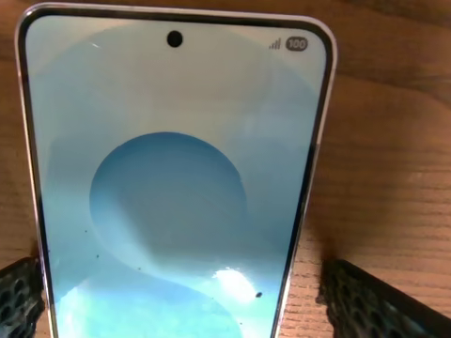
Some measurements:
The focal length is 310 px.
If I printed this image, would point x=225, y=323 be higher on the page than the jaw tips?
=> No.
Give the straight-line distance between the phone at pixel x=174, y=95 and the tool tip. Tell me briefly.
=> The gap is 5.6 cm.
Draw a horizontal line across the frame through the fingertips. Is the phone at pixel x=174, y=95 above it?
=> Yes.
